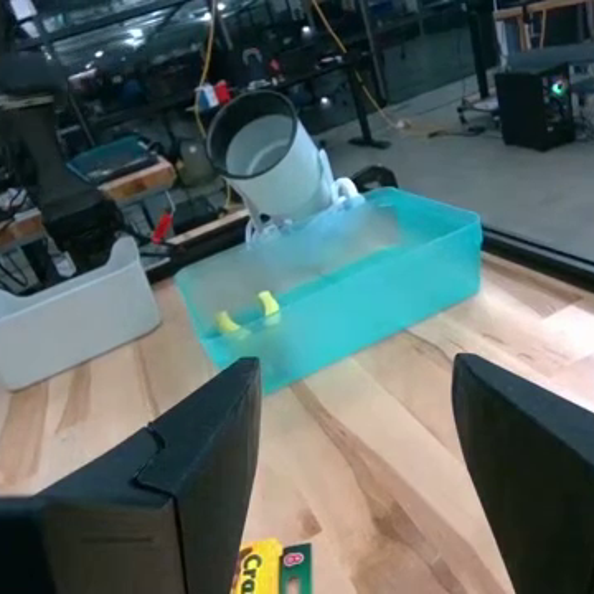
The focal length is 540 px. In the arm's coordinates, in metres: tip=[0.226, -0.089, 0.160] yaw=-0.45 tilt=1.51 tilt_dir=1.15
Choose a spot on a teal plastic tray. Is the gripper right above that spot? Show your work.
Teal plastic tray: at (363, 286)
Going straight down, the gripper lands: below the image
Error right in the image ≈ -0.009 m
Error up in the image ≈ 0.294 m
Image right, in the arm's axes = (cos(yaw), sin(yaw)) = (cos(-0.45), sin(-0.45)) = (0.900, -0.435)
Image up, in the arm's axes = (-sin(yaw), cos(yaw)) = (0.435, 0.900)
Move = error right × image right + error up × image up = -0.009 × (0.900, -0.435) + 0.294 × (0.435, 0.900) = (0.120, 0.269) m
New position = tip + move = (0.226, -0.089) + (0.120, 0.269) = (0.346, 0.180) m
Length of the move = √(0.120² + 0.269²) = 0.295 m
Lined up (within 0.02 m)? 0.295 ≥ 0.02, so no
